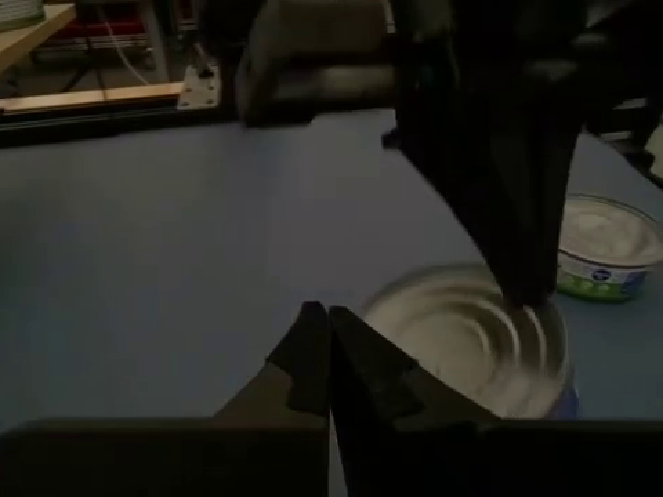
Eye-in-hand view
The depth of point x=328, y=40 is 13 centimeters.
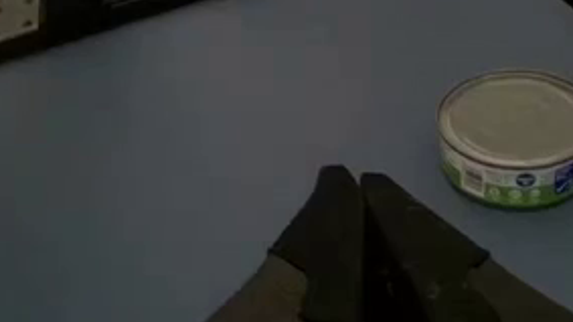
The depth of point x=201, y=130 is 45 centimeters.
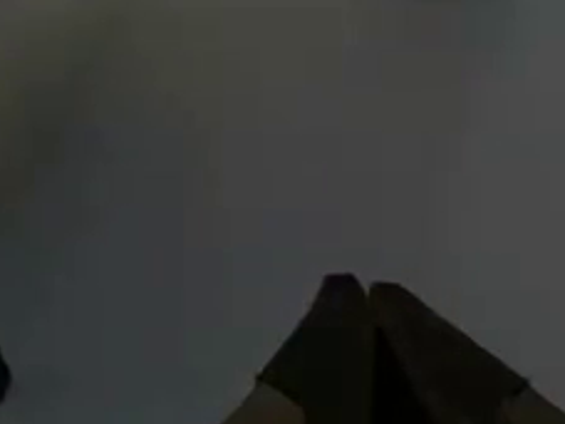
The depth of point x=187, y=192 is 35 centimeters.
